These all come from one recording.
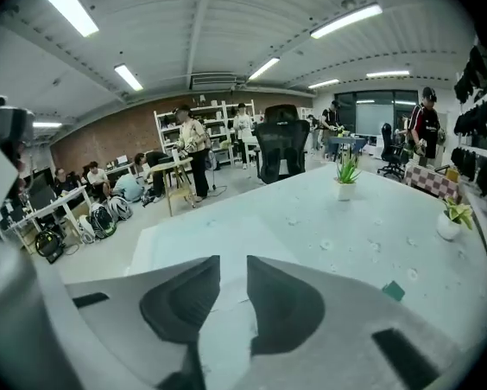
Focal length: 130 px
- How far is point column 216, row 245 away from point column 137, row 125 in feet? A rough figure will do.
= 16
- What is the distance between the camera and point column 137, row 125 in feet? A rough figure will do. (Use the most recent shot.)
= 10
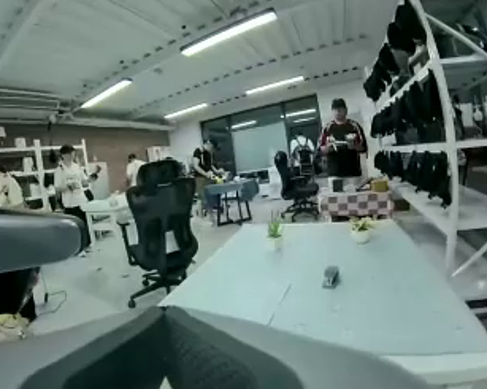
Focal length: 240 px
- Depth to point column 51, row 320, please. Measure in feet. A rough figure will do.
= 5
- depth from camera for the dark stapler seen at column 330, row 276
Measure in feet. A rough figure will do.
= 2
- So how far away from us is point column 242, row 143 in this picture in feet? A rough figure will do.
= 18
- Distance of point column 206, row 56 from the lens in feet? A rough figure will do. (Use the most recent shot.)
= 12
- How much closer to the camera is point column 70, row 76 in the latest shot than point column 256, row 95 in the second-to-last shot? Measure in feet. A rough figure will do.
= 3
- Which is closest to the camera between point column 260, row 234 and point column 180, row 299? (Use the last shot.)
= point column 180, row 299
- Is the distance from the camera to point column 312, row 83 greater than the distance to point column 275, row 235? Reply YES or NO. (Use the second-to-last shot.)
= YES
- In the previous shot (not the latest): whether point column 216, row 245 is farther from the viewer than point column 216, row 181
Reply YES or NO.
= NO
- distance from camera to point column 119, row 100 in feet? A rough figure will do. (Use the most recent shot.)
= 15
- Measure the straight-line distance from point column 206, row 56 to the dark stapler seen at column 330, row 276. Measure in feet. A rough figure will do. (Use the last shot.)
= 13
